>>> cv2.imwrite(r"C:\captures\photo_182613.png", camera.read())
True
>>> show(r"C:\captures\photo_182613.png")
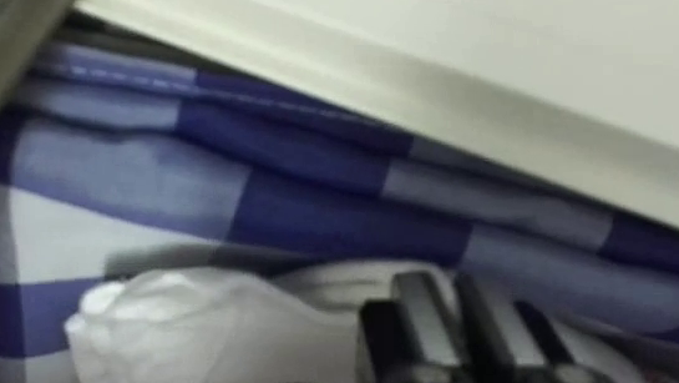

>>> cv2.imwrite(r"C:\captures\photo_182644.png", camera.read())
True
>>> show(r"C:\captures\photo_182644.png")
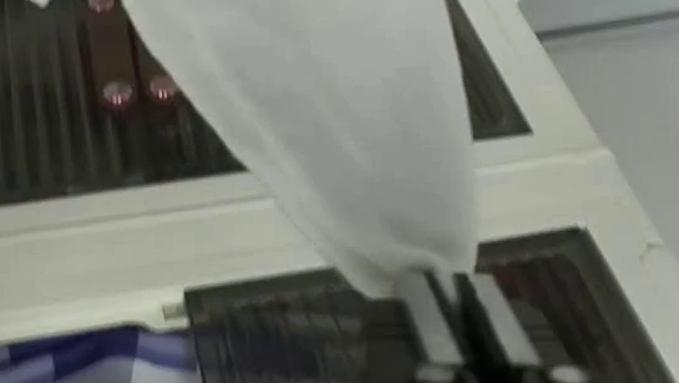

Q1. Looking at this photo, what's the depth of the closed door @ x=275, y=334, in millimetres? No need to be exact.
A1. 401 mm

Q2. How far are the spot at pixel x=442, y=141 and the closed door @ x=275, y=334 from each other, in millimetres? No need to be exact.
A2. 251 mm

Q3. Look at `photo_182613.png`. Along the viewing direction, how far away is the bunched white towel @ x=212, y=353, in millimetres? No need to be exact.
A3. 191 mm

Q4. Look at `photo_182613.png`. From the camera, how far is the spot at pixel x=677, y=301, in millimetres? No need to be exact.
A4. 178 mm

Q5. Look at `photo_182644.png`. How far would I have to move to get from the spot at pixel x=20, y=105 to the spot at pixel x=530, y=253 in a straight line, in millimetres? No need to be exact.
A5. 269 mm

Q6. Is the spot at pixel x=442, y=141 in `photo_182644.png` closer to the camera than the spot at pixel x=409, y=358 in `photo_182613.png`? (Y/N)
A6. N

